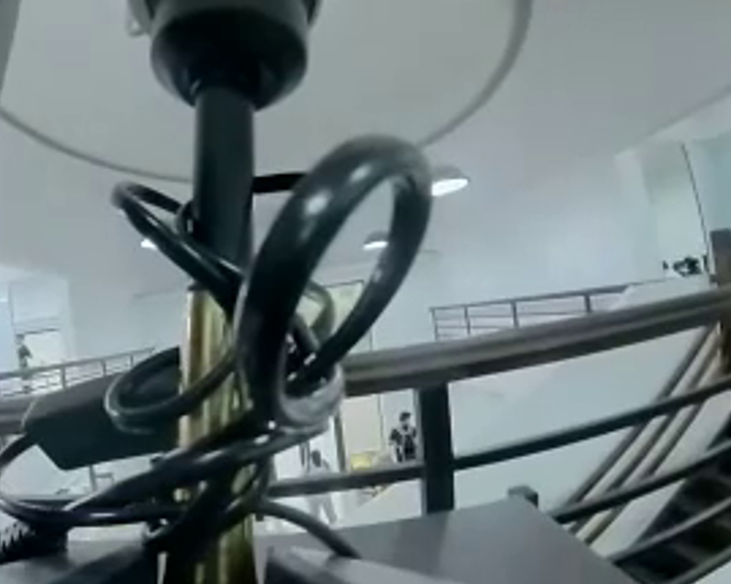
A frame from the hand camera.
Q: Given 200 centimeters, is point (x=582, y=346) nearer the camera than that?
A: Yes.
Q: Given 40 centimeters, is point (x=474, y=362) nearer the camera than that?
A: No.
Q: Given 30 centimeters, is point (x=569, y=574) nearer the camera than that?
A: No.
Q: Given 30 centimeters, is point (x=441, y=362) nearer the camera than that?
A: No.
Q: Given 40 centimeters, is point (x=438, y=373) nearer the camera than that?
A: No.
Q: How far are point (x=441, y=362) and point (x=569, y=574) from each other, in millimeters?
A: ~413 millimeters.
